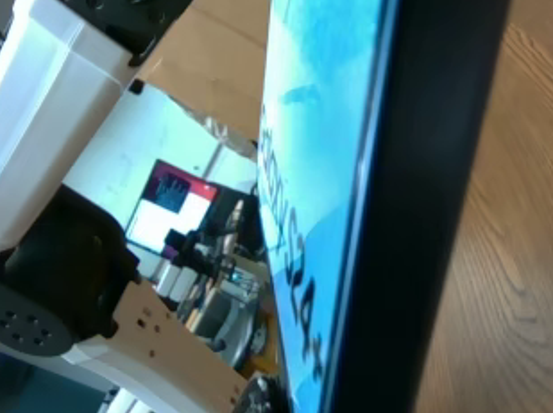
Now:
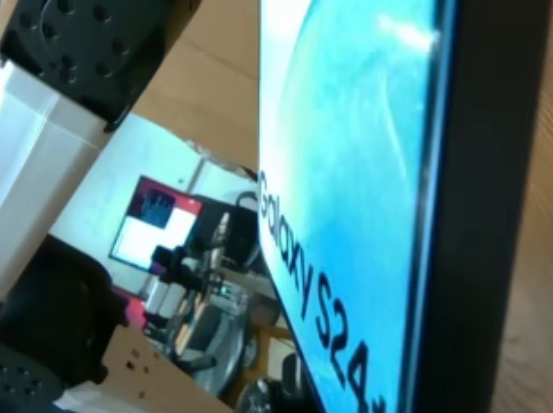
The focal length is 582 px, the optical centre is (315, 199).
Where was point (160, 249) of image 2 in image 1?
[173, 233]
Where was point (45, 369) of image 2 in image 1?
[55, 318]
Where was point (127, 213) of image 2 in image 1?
[142, 196]
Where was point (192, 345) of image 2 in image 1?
[201, 332]
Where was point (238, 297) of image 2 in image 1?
[249, 285]
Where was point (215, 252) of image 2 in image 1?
[228, 239]
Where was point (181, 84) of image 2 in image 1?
[202, 58]
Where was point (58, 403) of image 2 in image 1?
[66, 356]
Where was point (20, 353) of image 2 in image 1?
[31, 299]
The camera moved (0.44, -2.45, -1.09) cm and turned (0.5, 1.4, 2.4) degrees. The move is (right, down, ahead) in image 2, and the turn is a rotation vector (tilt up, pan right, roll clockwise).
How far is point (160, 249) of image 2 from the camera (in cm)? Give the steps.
In image 1: (173, 233)
Lens distortion: small
Corrected for the turn = (173, 233) rotated by (-0.5, -1.4, -2.4) degrees = (159, 245)
Parallax in y = 245 - 249 = -4 px, too small to triangulate
Estimated depth ≈ 261.5 cm
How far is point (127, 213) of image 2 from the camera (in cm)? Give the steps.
In image 1: (142, 196)
Lens distortion: small
Corrected for the turn = (142, 196) rotated by (-0.5, -1.4, -2.4) degrees = (127, 209)
Parallax in y = 209 - 213 = -4 px, too small to triangulate
Estimated depth ≈ 278.6 cm
